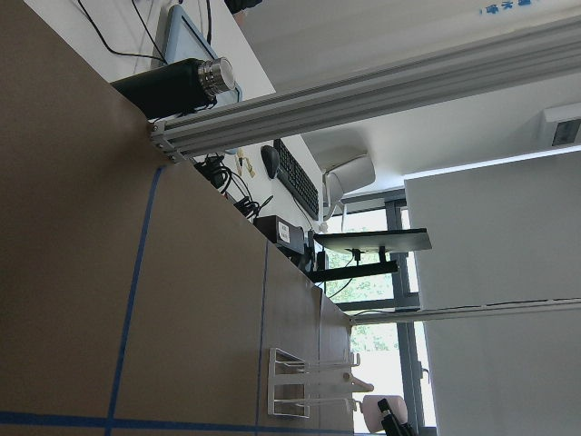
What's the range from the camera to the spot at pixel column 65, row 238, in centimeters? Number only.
45.6
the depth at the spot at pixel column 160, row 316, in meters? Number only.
0.585
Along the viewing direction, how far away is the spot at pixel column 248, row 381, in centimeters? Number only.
79.7
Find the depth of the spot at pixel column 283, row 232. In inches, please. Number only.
47.1
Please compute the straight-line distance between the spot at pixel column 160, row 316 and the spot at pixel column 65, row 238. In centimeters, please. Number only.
18.2
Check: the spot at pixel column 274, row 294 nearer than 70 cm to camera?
No.
